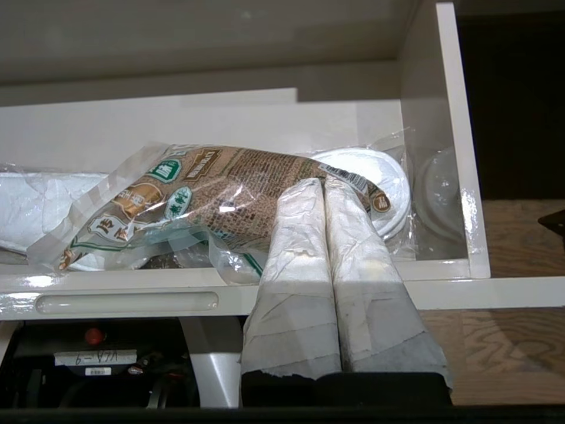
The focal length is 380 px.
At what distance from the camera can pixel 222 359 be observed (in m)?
0.566

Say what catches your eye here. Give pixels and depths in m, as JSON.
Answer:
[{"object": "snack bag", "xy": [216, 189], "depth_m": 0.347}, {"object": "slipper pack", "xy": [16, 205], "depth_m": 0.444}]

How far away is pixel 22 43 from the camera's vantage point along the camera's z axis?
0.438 meters

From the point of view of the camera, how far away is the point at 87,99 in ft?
1.683

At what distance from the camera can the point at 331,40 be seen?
17.66 inches

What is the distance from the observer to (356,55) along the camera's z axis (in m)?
0.482

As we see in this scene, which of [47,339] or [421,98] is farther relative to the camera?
[47,339]

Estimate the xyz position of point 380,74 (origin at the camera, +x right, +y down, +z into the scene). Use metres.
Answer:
(0.127, -0.178, 0.491)

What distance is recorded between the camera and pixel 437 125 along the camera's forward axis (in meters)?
0.354

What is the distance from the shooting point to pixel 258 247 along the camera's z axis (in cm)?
31.5

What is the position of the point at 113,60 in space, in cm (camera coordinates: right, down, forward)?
(-21.3, -19.0, 48.0)

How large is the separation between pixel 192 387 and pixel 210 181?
0.364 metres

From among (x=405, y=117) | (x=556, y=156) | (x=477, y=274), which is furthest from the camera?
(x=556, y=156)

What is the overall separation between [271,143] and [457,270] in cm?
27.2

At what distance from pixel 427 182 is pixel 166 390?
0.477m

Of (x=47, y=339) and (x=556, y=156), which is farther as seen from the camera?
(x=556, y=156)

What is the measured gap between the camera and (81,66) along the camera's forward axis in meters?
0.490

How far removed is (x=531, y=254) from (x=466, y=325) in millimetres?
216
